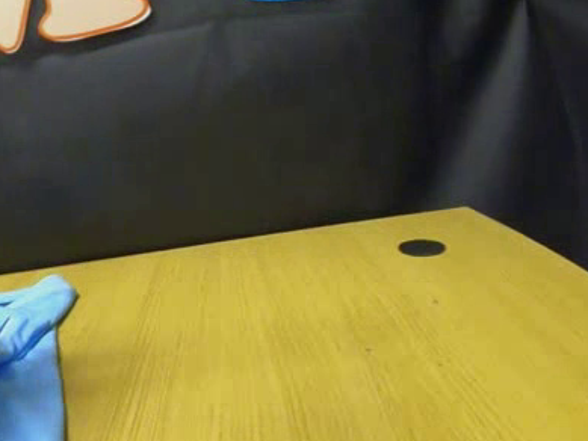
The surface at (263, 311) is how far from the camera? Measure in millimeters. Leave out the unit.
428
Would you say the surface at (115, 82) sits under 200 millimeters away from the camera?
no
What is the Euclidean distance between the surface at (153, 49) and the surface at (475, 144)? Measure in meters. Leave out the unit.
0.483
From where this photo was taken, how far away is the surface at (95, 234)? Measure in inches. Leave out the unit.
24.7
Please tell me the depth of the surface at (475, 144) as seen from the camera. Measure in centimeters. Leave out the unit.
70.7
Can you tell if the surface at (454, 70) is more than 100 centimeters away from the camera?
no
